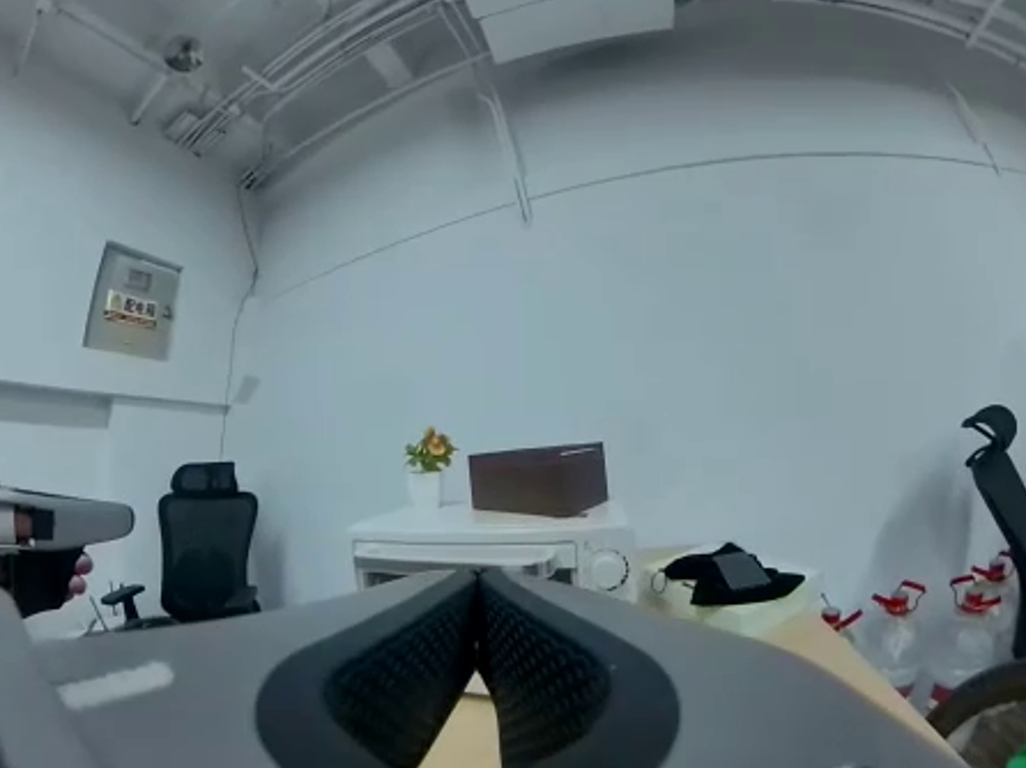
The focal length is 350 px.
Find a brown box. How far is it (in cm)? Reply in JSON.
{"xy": [562, 479], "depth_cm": 46.5}
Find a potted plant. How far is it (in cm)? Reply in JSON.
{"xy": [433, 451], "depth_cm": 64.9}
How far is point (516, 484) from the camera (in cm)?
52.5
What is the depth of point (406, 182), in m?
1.56
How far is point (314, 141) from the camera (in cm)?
169.6
